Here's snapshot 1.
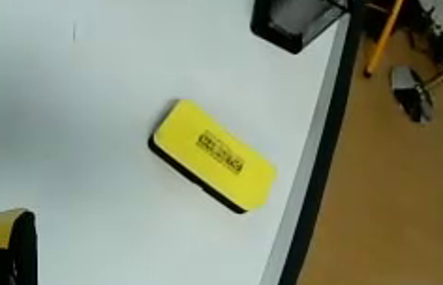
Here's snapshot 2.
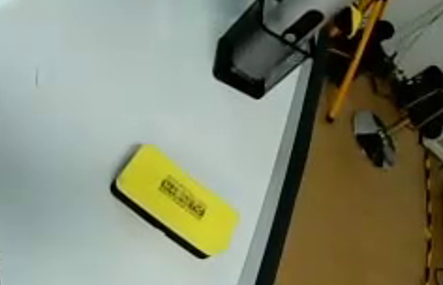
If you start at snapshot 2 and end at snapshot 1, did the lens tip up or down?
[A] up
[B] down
B
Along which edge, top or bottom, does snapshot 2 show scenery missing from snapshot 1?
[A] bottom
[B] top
B
